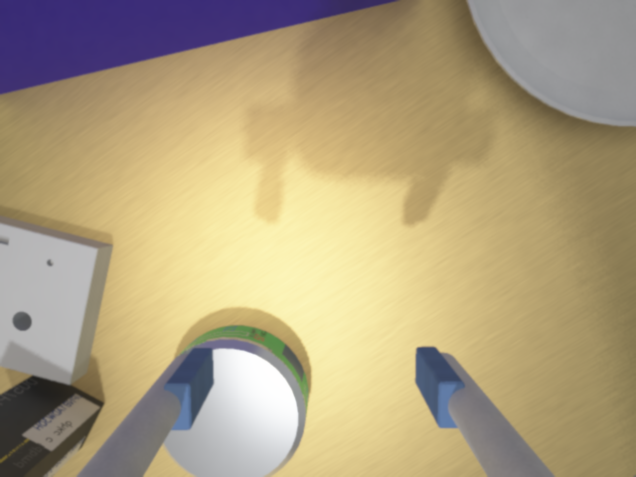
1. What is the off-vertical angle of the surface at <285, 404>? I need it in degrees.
90
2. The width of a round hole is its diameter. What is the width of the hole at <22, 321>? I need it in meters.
0.012
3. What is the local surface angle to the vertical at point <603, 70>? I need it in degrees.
90
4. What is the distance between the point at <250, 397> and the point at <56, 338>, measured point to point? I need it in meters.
0.120
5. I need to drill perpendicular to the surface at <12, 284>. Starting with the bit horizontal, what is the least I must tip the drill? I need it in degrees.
90
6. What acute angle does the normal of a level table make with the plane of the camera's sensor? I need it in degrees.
84
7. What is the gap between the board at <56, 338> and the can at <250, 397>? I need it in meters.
0.053
